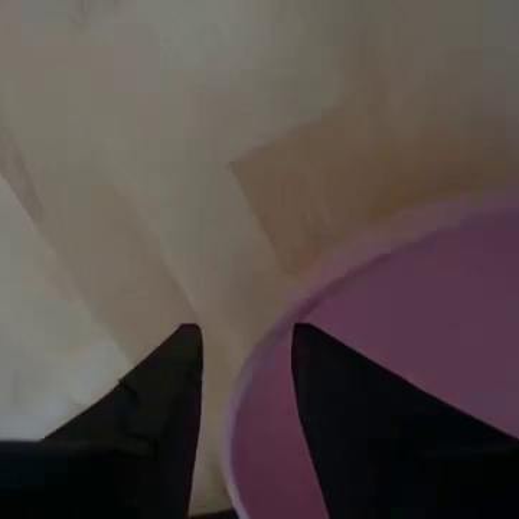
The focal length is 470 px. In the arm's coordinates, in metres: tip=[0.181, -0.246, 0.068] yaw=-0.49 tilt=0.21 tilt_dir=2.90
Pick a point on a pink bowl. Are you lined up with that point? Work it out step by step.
Pink bowl: pixel (467, 361)
Spot straight below the gripper: (275, 245)
Gap right in the image: about 0.071 m
Gap up in the image: about -0.038 m
Image right, in the arm's axes = (cos(yaw), sin(yaw)) = (cos(-0.49), sin(-0.49)) = (0.882, -0.471)
Image up, in the arm's axes = (-sin(yaw), cos(yaw)) = (0.471, 0.882)
Move = gap right * image right + gap up * image up = 0.071 * (0.882, -0.471) + (-0.038) * (0.471, 0.882) = (0.045, -0.067) m
New position = tip + move = (0.181, -0.246) + (0.045, -0.067) = (0.226, -0.313) m
Distance to move = sqrt(0.045^2 + (-0.067)^2) = 0.081 m
Lined up (within 0.02 m)? 0.081 >= 0.02, so no
